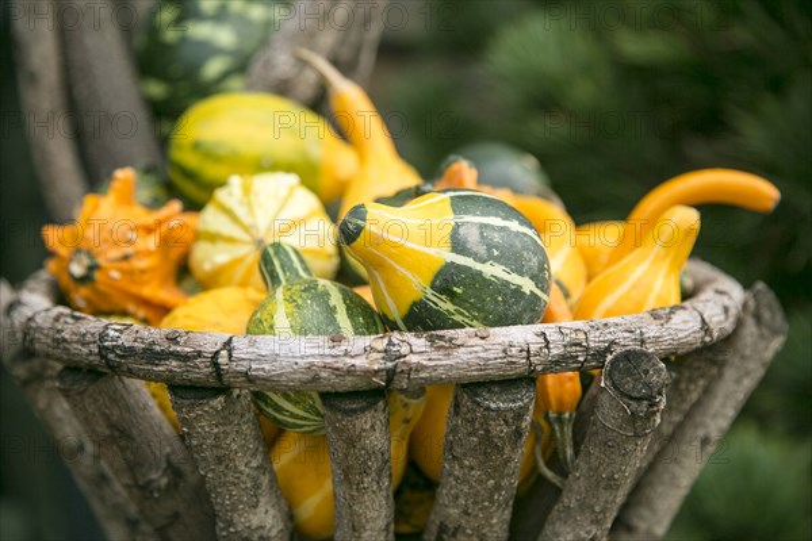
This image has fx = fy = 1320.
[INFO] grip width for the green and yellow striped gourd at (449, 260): 70 millimetres
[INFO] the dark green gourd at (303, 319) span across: 69 millimetres
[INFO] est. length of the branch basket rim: 330 millimetres
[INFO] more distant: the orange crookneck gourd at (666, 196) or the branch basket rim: The orange crookneck gourd
